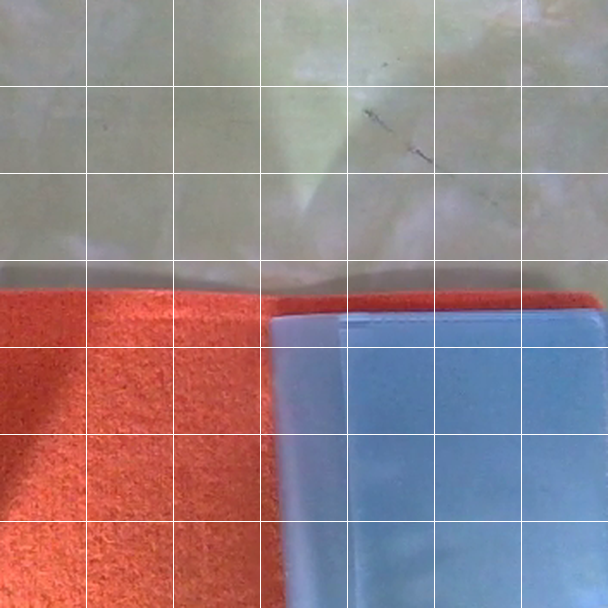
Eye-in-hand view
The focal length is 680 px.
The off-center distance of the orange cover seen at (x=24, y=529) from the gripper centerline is 1.3 inches to the left.
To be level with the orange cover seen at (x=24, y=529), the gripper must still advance 0.4 inches.
